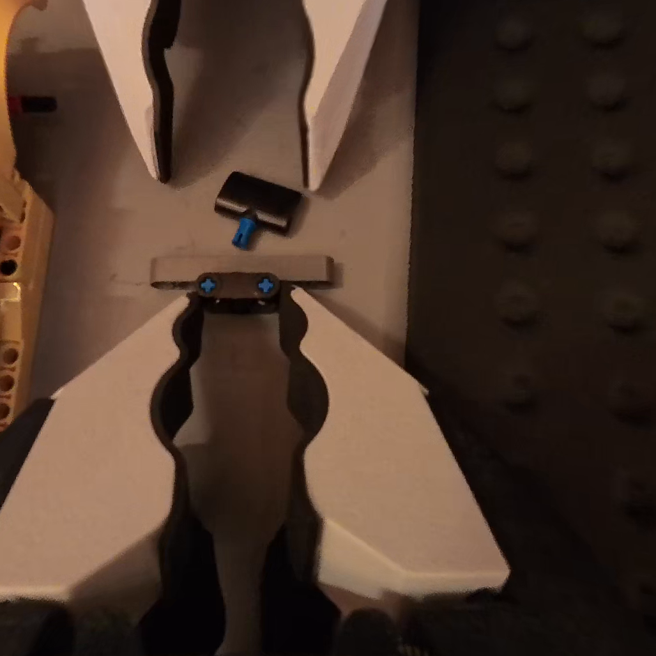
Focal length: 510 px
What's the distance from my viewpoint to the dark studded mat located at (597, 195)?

About 150 mm

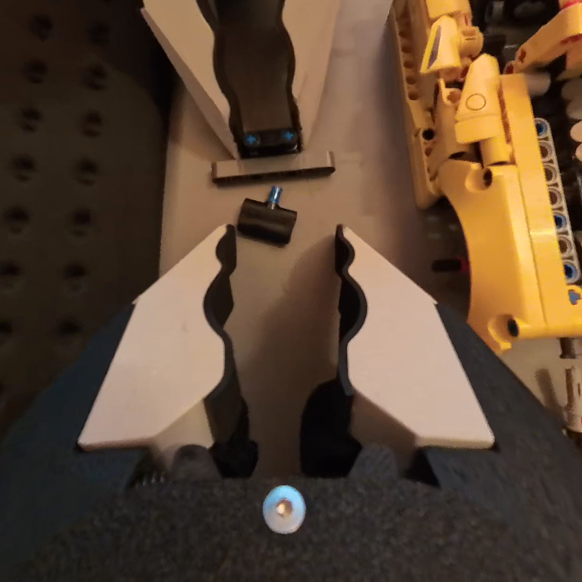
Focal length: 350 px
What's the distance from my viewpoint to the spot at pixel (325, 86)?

About 163 mm

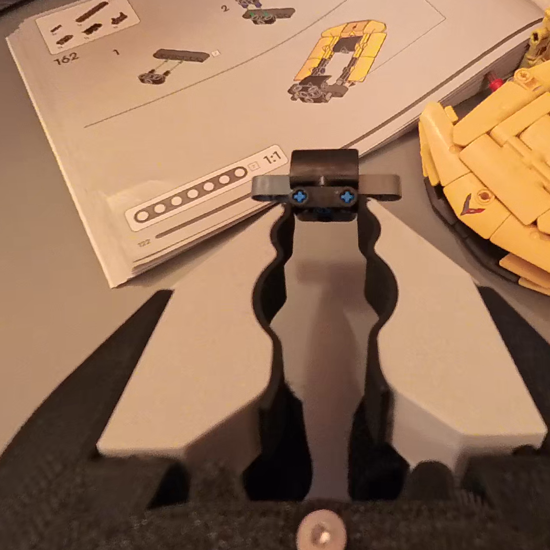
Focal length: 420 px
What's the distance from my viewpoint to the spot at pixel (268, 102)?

About 221 mm

